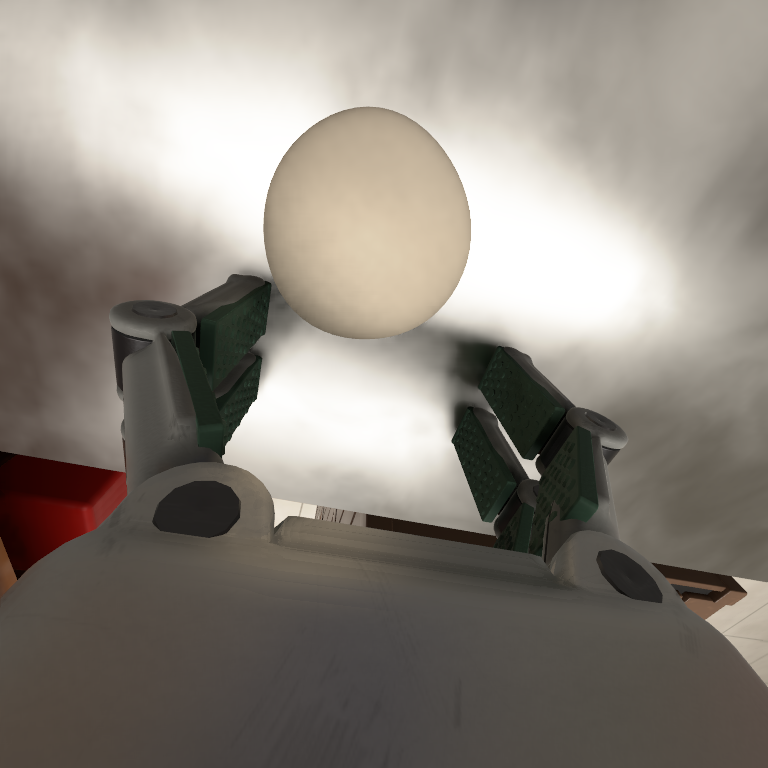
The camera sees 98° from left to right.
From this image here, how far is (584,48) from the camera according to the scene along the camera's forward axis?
9.1 centimetres

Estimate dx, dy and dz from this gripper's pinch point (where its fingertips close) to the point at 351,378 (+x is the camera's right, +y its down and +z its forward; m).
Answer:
(-0.010, -0.002, 0.010)

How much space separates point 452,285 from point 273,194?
2.02 inches

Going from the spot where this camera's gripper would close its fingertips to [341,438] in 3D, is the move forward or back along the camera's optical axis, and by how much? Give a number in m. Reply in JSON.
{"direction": "forward", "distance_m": 0.025}

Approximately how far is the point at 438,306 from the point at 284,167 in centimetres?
5.2

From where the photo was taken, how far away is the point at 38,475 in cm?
58.2

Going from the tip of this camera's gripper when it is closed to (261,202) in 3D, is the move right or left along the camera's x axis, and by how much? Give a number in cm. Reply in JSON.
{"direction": "left", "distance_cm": 3.6}

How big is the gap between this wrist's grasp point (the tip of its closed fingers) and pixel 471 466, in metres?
0.051

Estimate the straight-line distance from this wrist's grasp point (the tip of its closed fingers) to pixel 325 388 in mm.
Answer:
24

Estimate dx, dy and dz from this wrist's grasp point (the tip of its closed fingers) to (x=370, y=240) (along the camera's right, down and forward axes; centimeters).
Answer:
(0.1, -3.2, -5.5)

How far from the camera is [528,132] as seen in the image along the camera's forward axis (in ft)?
0.329

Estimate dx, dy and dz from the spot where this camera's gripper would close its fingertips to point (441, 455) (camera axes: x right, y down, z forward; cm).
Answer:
(3.2, 3.5, 3.2)

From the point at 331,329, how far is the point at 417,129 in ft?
0.172

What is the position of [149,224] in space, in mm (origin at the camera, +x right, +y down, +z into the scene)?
(-77, -52, 109)

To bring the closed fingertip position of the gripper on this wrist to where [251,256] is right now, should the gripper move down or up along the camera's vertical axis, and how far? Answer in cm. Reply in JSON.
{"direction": "up", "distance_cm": 4.4}

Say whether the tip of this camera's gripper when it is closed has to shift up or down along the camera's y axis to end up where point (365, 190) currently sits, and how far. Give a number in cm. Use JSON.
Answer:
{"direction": "up", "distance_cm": 4.2}

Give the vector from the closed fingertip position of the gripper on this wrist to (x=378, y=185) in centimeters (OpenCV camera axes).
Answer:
(0.3, -4.3, -5.7)

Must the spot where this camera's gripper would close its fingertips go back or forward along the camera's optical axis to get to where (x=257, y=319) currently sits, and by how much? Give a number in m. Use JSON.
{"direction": "back", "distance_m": 0.019}

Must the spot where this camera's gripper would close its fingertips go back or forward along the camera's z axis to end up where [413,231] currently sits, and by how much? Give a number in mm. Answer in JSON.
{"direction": "back", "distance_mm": 54}

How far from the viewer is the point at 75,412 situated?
143 millimetres
